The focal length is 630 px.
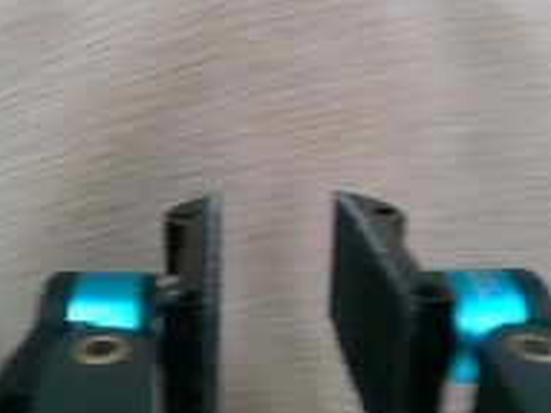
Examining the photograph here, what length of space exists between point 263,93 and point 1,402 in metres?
0.132

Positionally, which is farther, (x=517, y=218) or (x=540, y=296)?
(x=517, y=218)

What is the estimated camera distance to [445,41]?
0.189m

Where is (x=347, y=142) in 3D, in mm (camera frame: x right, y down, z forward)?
(19, -17, 173)

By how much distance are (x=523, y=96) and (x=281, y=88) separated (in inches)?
2.59

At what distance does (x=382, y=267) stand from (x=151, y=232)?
86 millimetres

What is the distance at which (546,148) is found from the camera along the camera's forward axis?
170 millimetres

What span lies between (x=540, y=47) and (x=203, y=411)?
0.154m

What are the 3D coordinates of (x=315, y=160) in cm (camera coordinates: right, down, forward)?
(1.0, -1.2, 17.0)

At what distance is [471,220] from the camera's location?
159 millimetres

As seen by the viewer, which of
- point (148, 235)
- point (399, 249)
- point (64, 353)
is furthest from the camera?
point (148, 235)

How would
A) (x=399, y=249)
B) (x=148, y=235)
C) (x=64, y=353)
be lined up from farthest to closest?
(x=148, y=235), (x=399, y=249), (x=64, y=353)

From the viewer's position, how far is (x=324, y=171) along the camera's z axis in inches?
6.62

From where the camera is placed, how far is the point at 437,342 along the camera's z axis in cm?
7.8

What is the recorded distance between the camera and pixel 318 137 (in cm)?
17.4

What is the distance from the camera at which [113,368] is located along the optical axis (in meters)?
0.064

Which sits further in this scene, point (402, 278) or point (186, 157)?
point (186, 157)

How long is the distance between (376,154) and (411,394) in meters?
0.098

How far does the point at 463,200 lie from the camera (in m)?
0.163

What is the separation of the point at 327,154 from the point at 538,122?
5.6cm

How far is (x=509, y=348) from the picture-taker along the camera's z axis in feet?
0.234

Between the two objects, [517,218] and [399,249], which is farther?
[517,218]

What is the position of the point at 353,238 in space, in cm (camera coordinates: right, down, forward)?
(1.2, 0.5, 9.8)
